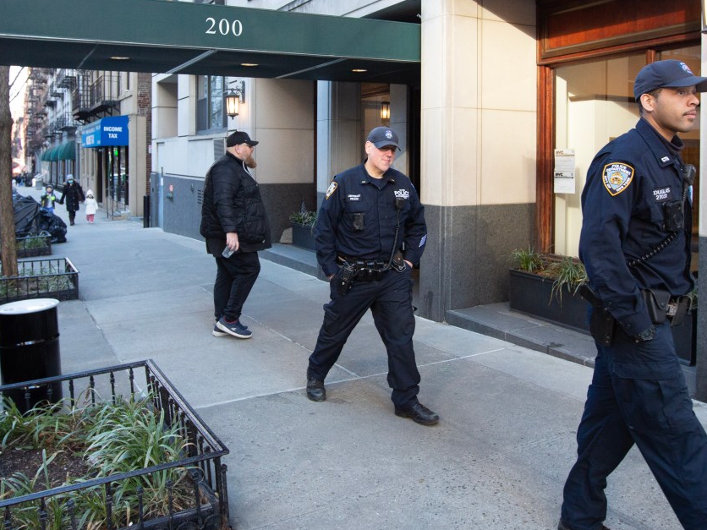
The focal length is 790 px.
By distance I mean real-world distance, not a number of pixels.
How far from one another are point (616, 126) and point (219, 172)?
157 inches

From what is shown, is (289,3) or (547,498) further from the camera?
(289,3)

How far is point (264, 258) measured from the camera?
44.3 feet

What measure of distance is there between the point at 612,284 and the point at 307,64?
22.4ft

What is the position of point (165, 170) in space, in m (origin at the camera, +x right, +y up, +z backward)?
(-5.00, 2.52, -21.00)

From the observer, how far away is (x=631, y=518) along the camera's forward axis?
154 inches

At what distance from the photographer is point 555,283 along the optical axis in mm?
7599

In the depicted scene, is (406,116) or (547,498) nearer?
(547,498)

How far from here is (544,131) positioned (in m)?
8.67

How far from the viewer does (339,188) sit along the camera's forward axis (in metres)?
5.33

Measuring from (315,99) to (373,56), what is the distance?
6.06 meters

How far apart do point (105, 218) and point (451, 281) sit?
2225 centimetres

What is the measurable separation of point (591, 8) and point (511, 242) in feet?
8.28

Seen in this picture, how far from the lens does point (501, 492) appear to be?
4.22 m

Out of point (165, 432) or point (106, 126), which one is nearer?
point (165, 432)

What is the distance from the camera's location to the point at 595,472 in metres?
3.43

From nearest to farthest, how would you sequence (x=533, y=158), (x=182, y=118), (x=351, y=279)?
1. (x=351, y=279)
2. (x=533, y=158)
3. (x=182, y=118)

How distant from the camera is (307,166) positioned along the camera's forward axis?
14.4 metres

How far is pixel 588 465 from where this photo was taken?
3454mm

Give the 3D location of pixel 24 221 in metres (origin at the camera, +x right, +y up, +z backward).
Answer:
(-7.08, 0.95, -17.07)

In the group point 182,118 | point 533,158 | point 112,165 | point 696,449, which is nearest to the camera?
point 696,449

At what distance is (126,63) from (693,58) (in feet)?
18.7

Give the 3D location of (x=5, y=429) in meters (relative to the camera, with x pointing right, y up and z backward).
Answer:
(-2.05, -0.97, -4.66)
